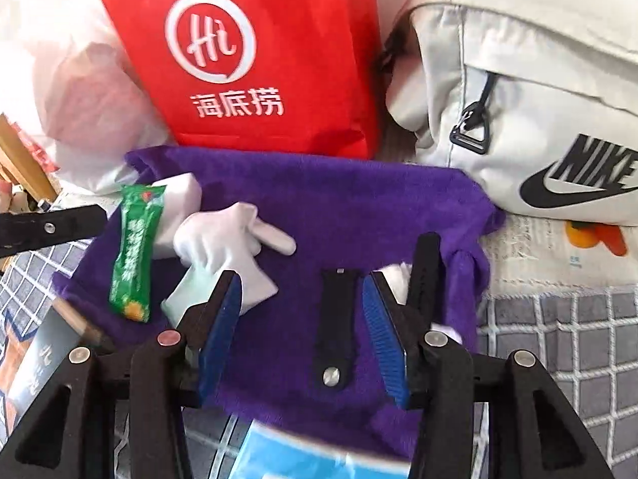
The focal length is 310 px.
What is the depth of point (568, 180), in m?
0.17
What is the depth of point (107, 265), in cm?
26.2
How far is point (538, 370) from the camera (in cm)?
5.4
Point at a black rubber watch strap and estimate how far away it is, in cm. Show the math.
Location: (337, 325)
Opposite edges: (317, 327), (354, 331)
Size in pixels = √((354 − 317)² + (331 − 327)²) = 37 px
Real size ≈ 2.6 cm
Distance = focal length × real size ÷ size in pixels = 310 × 2.6 ÷ 37 = 21.8 cm
